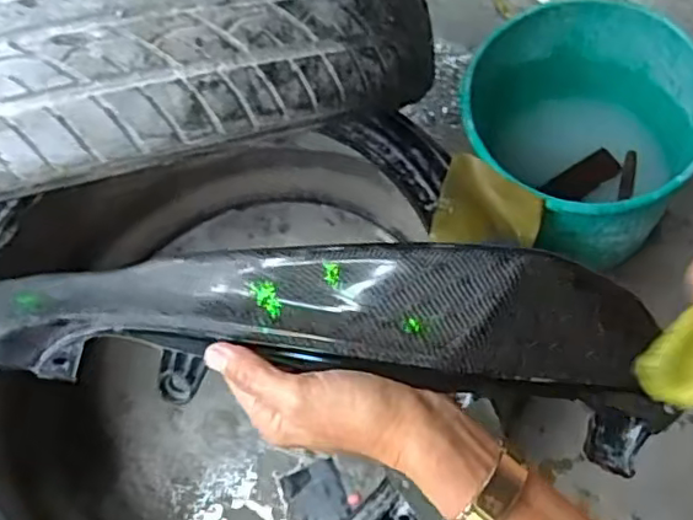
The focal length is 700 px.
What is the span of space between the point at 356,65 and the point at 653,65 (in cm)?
40.4

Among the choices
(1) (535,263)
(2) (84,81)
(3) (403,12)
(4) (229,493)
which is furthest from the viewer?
(4) (229,493)

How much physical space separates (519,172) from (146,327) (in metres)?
0.763

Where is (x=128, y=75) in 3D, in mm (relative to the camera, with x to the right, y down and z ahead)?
(-153, -133, 542)

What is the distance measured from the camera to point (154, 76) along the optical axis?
0.546 meters

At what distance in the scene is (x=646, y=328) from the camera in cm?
42.2

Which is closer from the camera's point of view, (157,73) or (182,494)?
(157,73)

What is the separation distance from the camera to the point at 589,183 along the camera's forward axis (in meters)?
0.881

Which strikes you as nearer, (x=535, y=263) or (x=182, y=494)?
(x=535, y=263)

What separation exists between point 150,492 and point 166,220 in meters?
0.373

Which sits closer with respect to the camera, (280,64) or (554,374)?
(554,374)

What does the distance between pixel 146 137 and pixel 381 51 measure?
21.8cm

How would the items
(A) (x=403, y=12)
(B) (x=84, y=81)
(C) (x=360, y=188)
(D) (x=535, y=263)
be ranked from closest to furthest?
(D) (x=535, y=263)
(B) (x=84, y=81)
(A) (x=403, y=12)
(C) (x=360, y=188)

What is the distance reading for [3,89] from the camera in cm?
54.4

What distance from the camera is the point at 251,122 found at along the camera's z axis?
58.0 centimetres

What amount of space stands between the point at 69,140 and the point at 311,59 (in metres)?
0.192

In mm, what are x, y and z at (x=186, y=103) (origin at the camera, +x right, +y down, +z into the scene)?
(-116, -117, 556)

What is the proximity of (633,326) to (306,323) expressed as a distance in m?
0.202

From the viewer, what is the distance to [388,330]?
388mm

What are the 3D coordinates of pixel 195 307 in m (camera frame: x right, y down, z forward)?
(-0.080, 0.027, 0.403)

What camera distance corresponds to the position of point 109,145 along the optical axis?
0.558m

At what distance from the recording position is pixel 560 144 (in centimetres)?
99.4

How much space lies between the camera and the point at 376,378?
37.2cm
